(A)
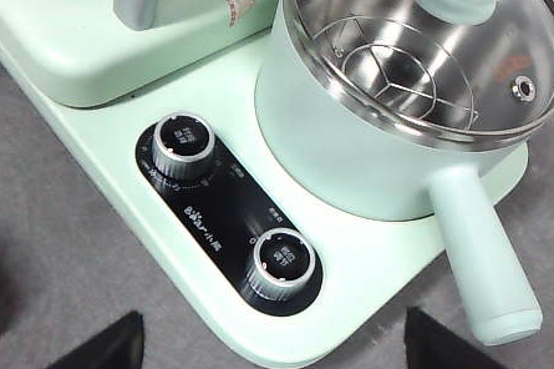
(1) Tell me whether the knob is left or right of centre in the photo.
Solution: left
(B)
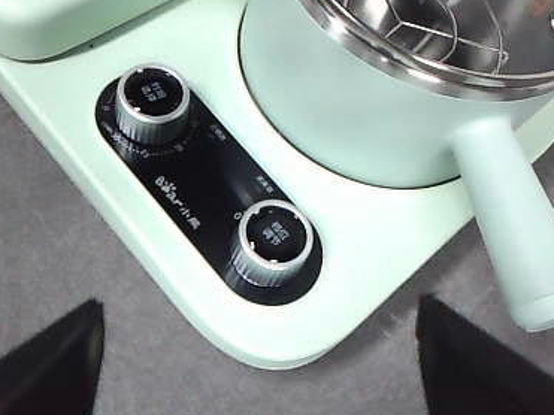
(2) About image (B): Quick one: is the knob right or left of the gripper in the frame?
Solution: left
